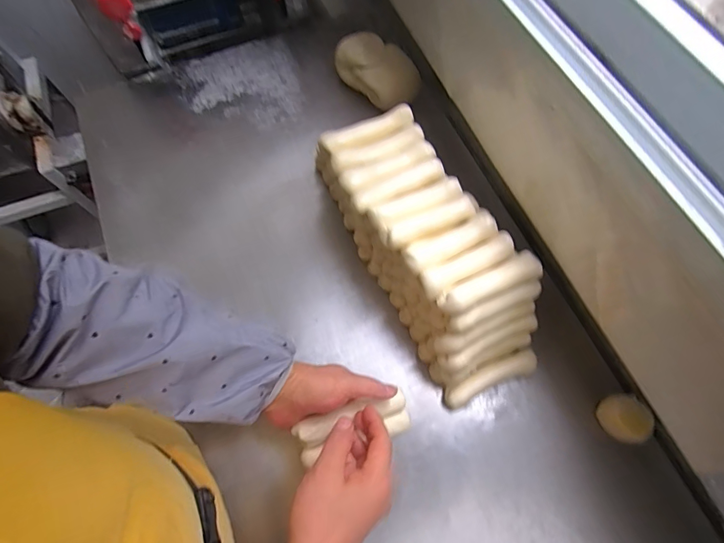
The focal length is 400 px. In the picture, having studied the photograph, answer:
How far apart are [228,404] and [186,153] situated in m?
0.482

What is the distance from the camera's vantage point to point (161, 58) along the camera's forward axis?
789 mm

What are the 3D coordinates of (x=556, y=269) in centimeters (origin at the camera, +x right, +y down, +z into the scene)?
(28.5, -0.3, 58.8)

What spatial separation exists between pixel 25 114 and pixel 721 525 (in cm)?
147.8

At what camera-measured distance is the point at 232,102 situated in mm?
725

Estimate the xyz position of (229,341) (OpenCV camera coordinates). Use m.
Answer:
(-0.120, 0.063, 0.361)

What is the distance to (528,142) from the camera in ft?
1.524

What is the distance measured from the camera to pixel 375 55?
0.670 metres

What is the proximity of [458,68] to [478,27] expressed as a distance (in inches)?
1.96

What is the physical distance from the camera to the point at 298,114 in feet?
2.338

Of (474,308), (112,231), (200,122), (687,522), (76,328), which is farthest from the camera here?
(200,122)

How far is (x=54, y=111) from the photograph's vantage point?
1.195 metres

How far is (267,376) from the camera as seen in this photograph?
382 mm

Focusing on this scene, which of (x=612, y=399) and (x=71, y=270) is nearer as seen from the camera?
(x=71, y=270)

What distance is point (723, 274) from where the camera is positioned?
0.478 m

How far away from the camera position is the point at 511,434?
52.1 centimetres

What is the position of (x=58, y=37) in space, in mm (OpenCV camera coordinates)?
(-756, -582, 998)

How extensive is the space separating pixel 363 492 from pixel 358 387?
4.07 inches

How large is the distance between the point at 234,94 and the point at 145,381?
565 millimetres

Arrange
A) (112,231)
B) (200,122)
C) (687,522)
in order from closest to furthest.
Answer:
(687,522), (112,231), (200,122)

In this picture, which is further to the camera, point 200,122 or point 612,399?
point 200,122

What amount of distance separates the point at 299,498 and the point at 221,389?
0.384ft

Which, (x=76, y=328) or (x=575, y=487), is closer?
(x=76, y=328)
